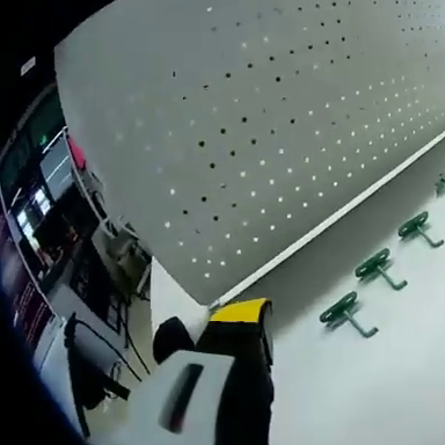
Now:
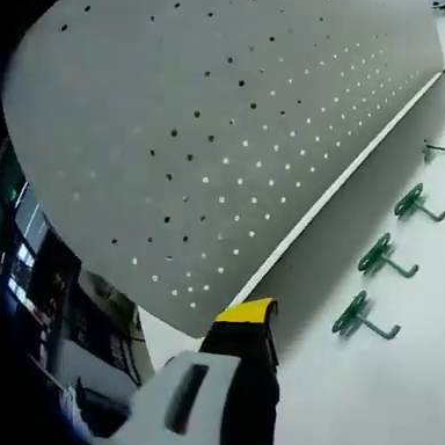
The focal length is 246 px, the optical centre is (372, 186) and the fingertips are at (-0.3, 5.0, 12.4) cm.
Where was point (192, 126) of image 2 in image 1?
[239, 129]
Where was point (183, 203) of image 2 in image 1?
[220, 189]
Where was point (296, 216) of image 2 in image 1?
[313, 221]
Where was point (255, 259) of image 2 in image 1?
[270, 249]
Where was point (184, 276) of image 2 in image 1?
[206, 249]
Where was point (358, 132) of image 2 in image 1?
[382, 159]
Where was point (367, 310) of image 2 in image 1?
[354, 310]
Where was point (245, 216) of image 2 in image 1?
[270, 211]
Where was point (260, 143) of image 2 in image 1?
[294, 153]
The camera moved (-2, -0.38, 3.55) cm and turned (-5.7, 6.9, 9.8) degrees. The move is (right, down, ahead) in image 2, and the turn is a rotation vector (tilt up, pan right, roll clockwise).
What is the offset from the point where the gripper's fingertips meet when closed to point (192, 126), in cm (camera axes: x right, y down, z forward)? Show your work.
In image 1: (239, 129)
Lens distortion: too large to triangulate
Depth by eye ≈ 16.1 cm
Right of the camera ≈ -15.0 cm
Down from the camera ≈ -5.0 cm
Offset = (right, down, depth) - fingertips = (-15.0, -5.0, 16.1) - (-0.3, 5.0, 12.4) = (-14.7, -10.0, 3.7) cm
Between the fingers? no
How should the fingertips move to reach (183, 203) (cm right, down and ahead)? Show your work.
In image 1: (220, 189)
Lens distortion: too large to triangulate
Depth by eye ≈ 16.4 cm
Right of the camera ≈ -16.1 cm
Down from the camera ≈ 1.4 cm
Offset = (right, down, depth) - fingertips = (-16.1, 1.4, 16.4) - (-0.3, 5.0, 12.4) = (-15.8, -3.6, 4.0) cm
Between the fingers? no
